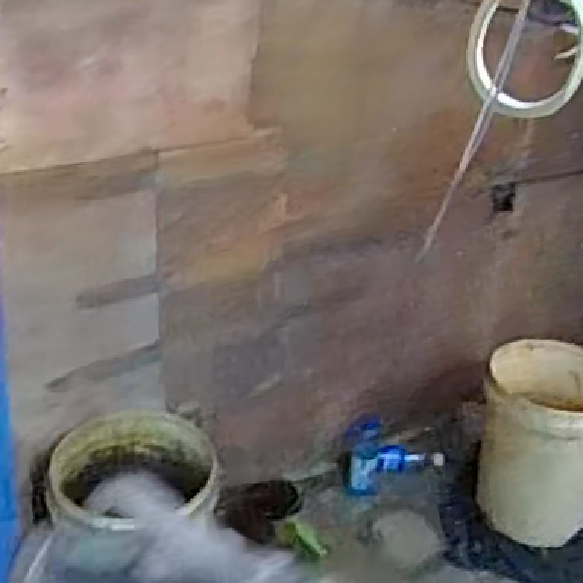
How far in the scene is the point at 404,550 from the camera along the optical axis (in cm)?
237.9

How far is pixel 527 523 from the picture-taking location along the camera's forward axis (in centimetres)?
226.2

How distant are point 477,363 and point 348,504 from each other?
0.465 m

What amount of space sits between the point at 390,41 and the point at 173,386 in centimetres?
84.0

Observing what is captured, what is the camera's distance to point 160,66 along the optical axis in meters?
1.745

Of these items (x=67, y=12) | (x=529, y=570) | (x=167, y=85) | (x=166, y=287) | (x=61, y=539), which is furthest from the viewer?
(x=529, y=570)

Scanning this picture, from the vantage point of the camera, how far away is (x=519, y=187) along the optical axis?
7.895 ft

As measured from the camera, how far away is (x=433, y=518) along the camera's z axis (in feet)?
7.737

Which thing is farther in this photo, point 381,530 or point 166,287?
point 381,530

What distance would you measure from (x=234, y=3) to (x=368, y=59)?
0.304 m

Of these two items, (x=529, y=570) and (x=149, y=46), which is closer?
(x=149, y=46)

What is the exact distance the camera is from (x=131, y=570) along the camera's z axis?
297 mm

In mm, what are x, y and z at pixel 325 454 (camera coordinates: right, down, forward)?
(82, 380, 2368)

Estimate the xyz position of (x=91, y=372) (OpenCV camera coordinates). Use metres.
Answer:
(-0.364, 0.144, 1.827)

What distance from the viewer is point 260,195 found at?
1965 millimetres

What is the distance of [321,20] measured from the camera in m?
1.850

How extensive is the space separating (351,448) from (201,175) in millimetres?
821

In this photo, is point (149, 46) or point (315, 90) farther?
point (315, 90)

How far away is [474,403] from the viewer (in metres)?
2.291

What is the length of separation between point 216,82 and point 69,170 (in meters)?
0.318

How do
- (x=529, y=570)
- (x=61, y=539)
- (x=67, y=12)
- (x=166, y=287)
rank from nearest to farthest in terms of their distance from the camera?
(x=61, y=539), (x=67, y=12), (x=166, y=287), (x=529, y=570)

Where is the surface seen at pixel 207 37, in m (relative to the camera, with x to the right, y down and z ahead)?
(-0.155, -0.467, 1.766)

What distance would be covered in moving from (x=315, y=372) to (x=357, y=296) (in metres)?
0.202
